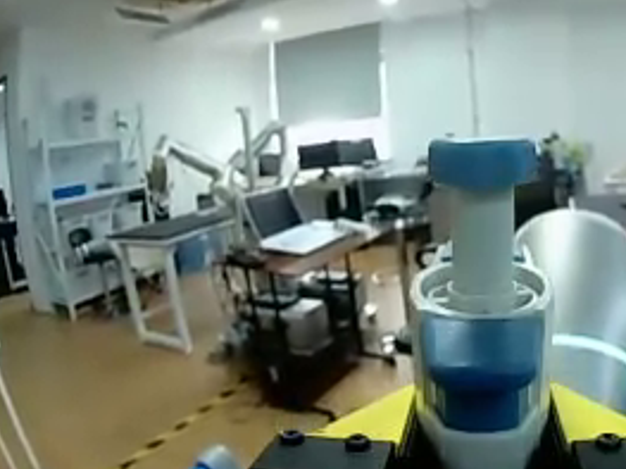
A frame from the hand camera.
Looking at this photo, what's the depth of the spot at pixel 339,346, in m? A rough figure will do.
2.8 m
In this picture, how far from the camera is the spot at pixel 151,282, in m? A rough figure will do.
4.8 m
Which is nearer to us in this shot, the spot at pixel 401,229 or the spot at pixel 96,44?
The spot at pixel 401,229
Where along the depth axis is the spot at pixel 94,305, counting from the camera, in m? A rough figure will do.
4.3 m
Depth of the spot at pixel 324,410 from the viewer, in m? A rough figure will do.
2.2 m
